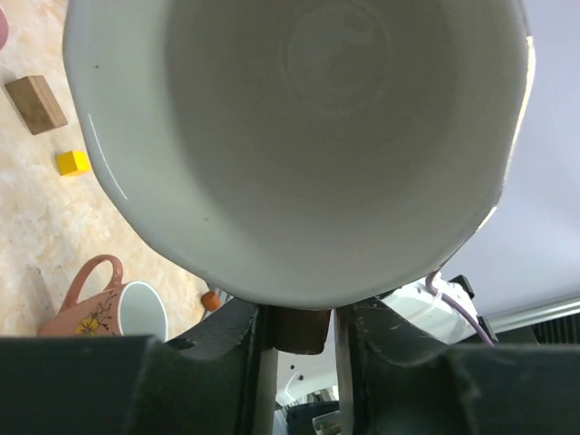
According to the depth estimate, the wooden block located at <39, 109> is 17.6 inches from the camera.
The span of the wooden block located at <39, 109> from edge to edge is 1.6 inches.
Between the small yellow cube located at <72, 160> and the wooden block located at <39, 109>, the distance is 2.6 inches.
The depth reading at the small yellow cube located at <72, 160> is 18.9 inches.
